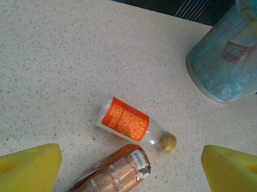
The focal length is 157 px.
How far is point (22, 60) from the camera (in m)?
0.290
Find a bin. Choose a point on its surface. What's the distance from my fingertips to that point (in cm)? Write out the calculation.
Where the fingertips would meet: at (130, 153), depth ≈ 9.3 cm
Bin: at (225, 67), depth ≈ 38.4 cm
Ahead = object depth - fingertip depth = 38.4 - 9.3 = 29.1 cm
Right of the fingertips ≈ 23.8 cm
Down from the fingertips ≈ -10.4 cm
Straight-line distance = √(ahead² + right² + down²) = √(29.1² + 23.8² + (-10.4)²) = 39.0 cm
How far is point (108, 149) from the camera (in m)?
0.280
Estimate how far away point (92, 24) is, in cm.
40.8
